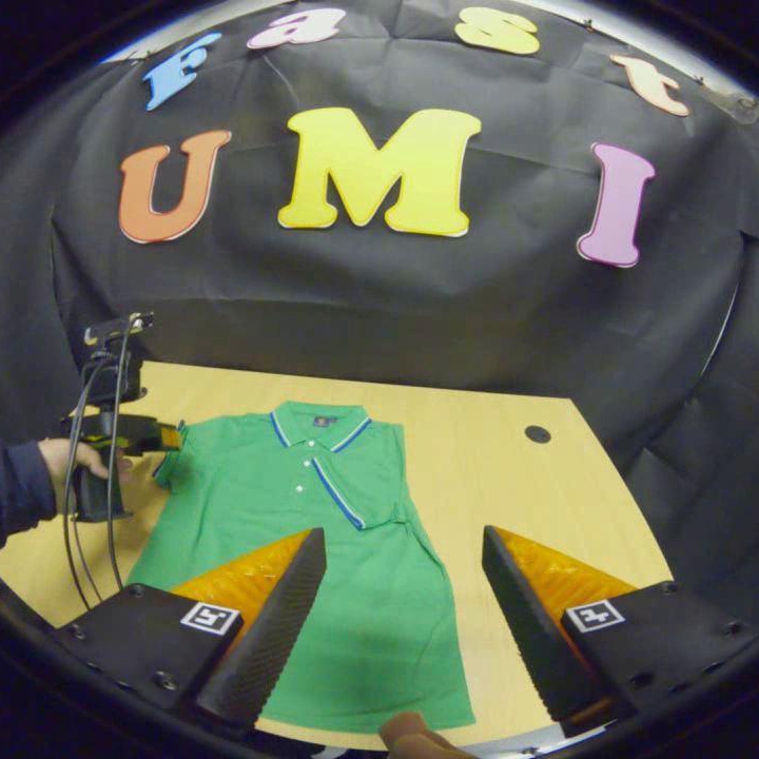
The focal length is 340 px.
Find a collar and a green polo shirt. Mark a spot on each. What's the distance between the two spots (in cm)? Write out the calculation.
Collar: pixel (335, 435), depth ≈ 57.2 cm
Green polo shirt: pixel (278, 472), depth ≈ 47.9 cm
Gap across the image ≈ 9.1 cm
Depth gap = 57.2 − 47.9 = 9.3 cm
Distance = √(gap across the image² + depth gap²) = √(9.1² + 9.3²) = 13.0 cm
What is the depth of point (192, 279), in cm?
60.1
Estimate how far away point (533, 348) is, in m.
0.685
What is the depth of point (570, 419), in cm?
68.6
